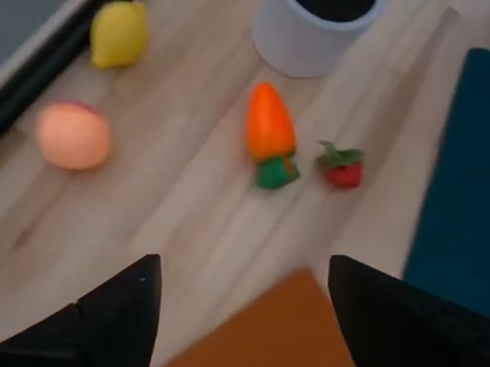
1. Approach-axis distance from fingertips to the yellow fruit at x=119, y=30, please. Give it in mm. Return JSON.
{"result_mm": 230}
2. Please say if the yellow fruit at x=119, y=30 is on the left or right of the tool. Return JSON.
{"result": "left"}
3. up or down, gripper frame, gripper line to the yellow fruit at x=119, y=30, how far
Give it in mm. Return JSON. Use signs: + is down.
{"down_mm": -90}
